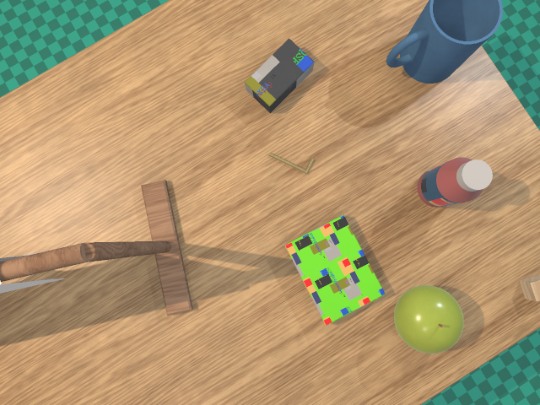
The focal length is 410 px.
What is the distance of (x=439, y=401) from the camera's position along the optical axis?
1.22m

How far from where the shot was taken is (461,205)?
500mm

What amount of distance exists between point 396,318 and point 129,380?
322 mm

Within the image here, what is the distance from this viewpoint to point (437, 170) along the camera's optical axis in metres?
0.44

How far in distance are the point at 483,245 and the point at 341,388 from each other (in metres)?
0.24

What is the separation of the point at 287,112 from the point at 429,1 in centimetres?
19.8

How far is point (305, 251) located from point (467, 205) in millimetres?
211

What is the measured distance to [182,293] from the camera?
489mm

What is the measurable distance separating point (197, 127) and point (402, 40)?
0.26 m

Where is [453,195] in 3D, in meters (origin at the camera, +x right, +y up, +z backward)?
(0.192, 0.007, -0.422)

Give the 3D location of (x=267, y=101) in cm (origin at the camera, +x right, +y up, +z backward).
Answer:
(-0.3, 12.0, -48.9)

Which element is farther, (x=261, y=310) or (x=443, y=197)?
(x=261, y=310)

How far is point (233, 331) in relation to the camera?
0.49 metres

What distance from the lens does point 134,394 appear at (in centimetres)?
49.2

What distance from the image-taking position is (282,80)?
0.49 metres

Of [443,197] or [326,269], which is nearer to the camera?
[443,197]

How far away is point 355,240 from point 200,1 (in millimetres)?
364

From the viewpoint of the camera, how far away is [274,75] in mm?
491

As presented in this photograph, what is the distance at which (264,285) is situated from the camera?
19.63 inches

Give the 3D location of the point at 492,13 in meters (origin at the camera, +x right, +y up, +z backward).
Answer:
(0.235, 0.199, -0.426)
